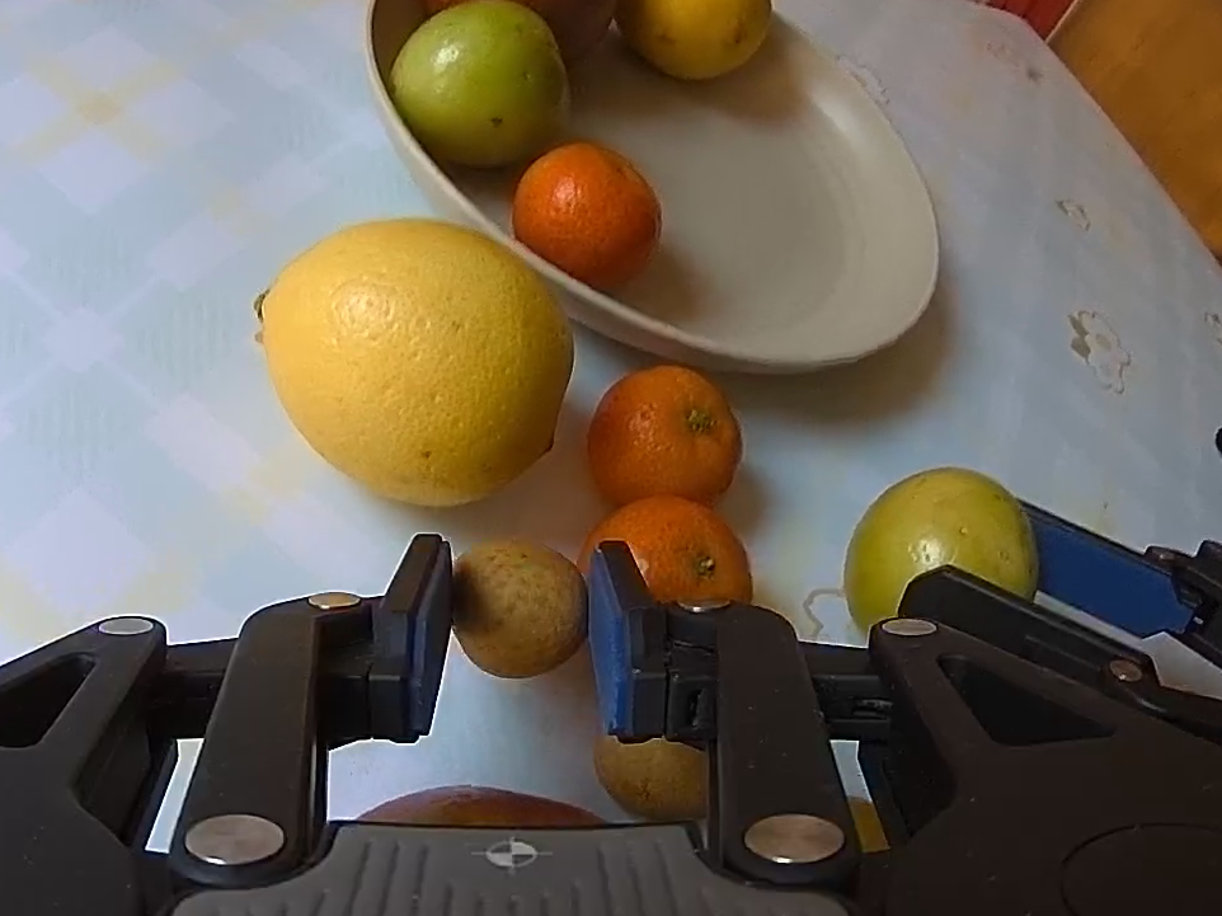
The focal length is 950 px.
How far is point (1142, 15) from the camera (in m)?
0.65
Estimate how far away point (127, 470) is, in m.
0.18
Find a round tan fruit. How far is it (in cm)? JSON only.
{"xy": [521, 607], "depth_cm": 14.6}
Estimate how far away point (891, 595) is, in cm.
18.6
